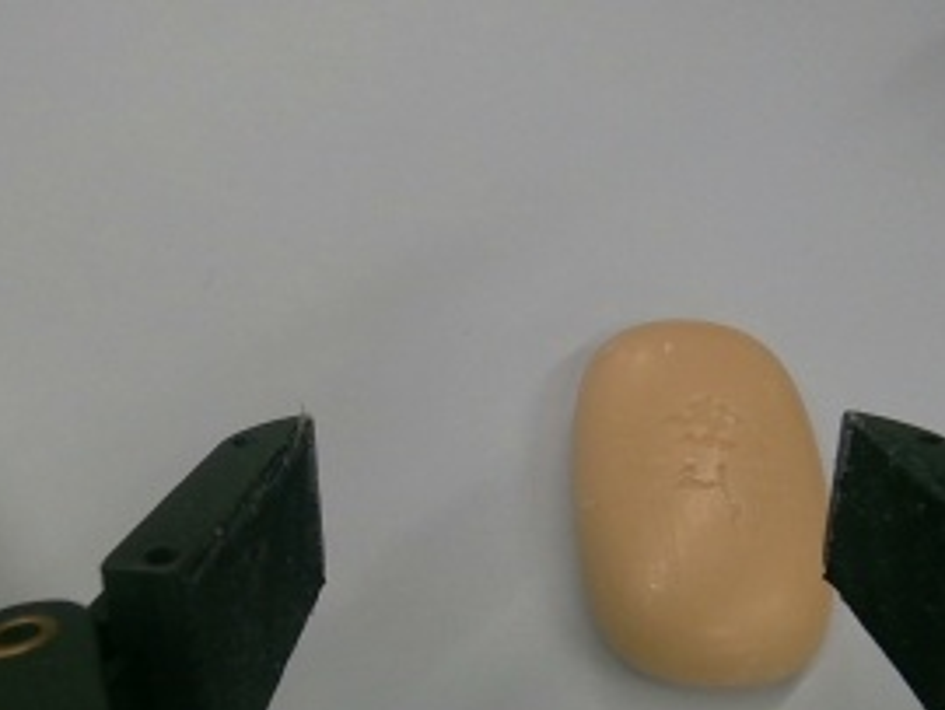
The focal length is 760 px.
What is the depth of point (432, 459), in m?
0.197
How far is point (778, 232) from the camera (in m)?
0.237
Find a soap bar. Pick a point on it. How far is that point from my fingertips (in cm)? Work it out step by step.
Where the fingertips would meet: at (562, 470), depth ≈ 11.4 cm
Soap bar: at (701, 480), depth ≈ 16.6 cm
Forward = object depth - fingertip depth = 16.6 - 11.4 = 5.2 cm
Right of the fingertips ≈ 3.5 cm
Down from the fingertips ≈ 0.6 cm
Distance = sqrt(forward^2 + right^2 + down^2) = sqrt(5.2^2 + 3.5^2 + 0.6^2) = 6.3 cm
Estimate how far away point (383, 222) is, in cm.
24.0
